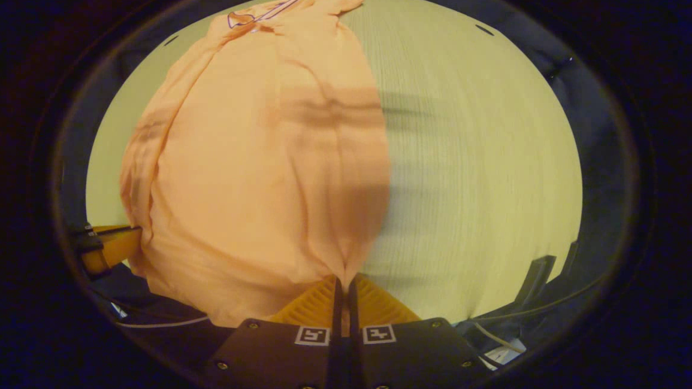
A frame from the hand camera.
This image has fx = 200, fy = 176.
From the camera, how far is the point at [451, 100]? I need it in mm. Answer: 133 millimeters, roughly.
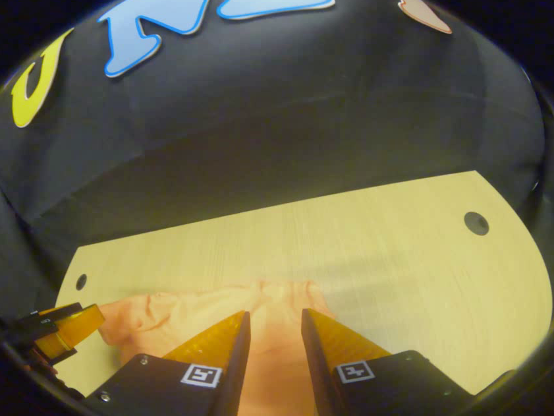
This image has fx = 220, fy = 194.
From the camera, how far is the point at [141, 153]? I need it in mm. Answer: 383 millimeters, roughly.
